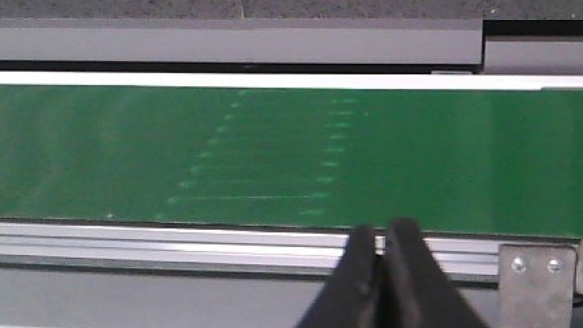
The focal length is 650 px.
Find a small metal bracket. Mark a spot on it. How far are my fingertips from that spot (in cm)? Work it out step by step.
Where the fingertips would meet: at (391, 271), depth ≈ 11.7 cm
Small metal bracket: at (534, 271), depth ≈ 29.2 cm
Forward = object depth - fingertip depth = 29.2 - 11.7 = 17.5 cm
Right of the fingertips ≈ 6.5 cm
Down from the fingertips ≈ 4.7 cm
Straight-line distance = √(forward² + right² + down²) = √(17.5² + 6.5² + 4.7²) = 19.3 cm
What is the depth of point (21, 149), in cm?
38.7
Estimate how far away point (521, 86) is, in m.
0.578
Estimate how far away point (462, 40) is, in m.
0.599
